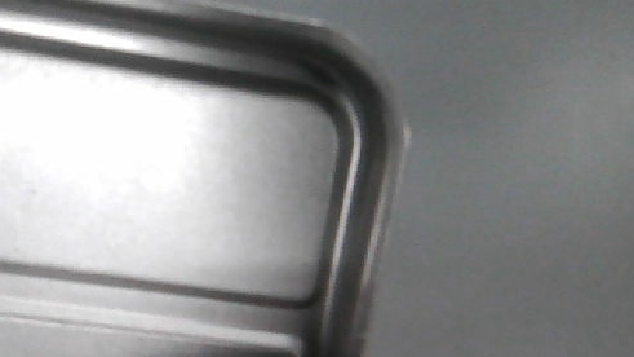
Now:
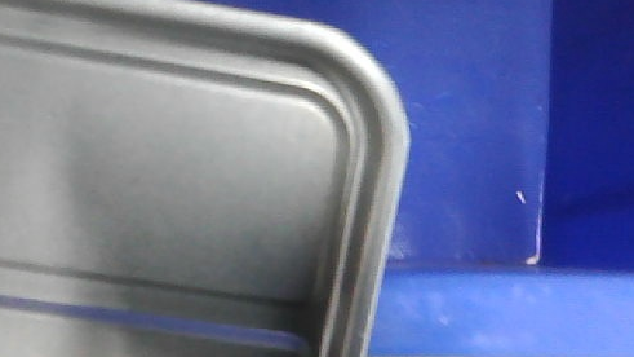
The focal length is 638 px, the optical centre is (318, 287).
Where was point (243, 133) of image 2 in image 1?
[244, 129]
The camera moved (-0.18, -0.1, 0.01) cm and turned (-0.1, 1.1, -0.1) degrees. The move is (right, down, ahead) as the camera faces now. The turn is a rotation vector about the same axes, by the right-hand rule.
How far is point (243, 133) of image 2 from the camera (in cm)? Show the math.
Same point in image 1: (244, 129)
Lens distortion: small
Without the rotation = (244, 129) rotated by (0.1, -1.1, 0.1) degrees = (232, 127)
Shift in x = 232 - 243 = -11 px
Pixels from centre = 232 - 318 = -86 px
Depth = (focal length · move right - pixels from centre · move ahead) / shift = (638 · (-0.18) - (-86) · 0.01) / (-11) = (-114.84 - (-0.86)) / (-11) = -113.98 / (-11) = 10.4 cm
